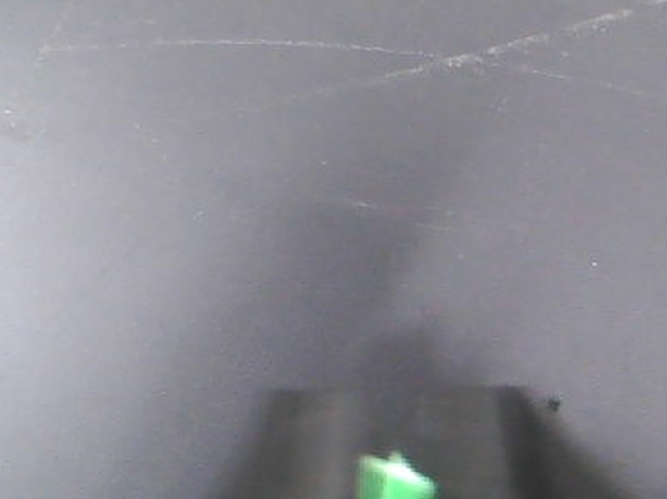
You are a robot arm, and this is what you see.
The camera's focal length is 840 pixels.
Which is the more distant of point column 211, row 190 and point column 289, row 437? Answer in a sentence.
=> Point column 211, row 190 lies farther out.
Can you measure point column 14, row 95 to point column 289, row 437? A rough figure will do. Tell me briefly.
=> roughly 0.15 metres
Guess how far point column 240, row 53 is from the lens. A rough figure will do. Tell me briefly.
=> Approximately 0.21 metres.
